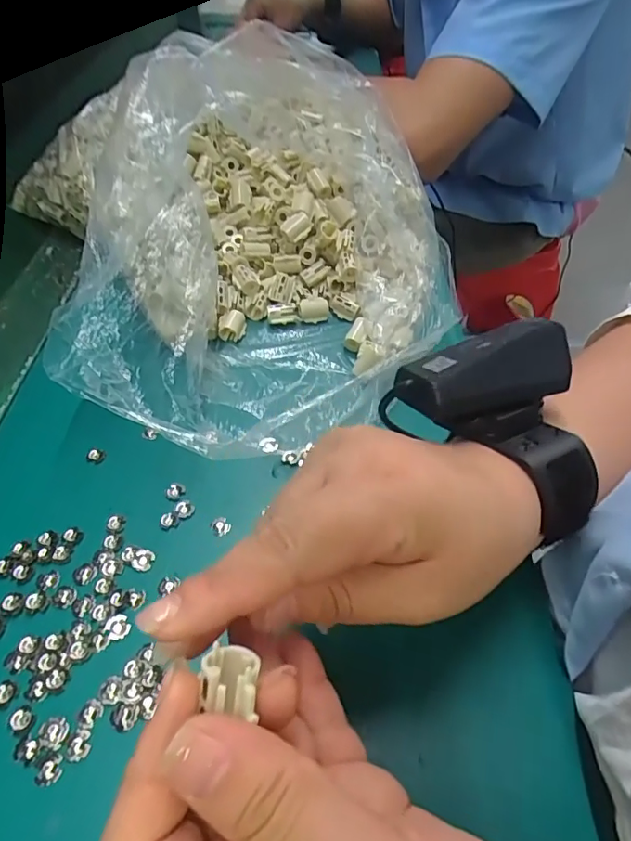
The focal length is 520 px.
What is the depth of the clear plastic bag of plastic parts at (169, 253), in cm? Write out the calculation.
Endpoints: (250, 24), (250, 455)
True size: about 29.2 cm
Apparent size = 455 - 24 = 431 px
Depth = focal length * true size / apparent size = 520 * 29.2 / 431 = 35.2 cm
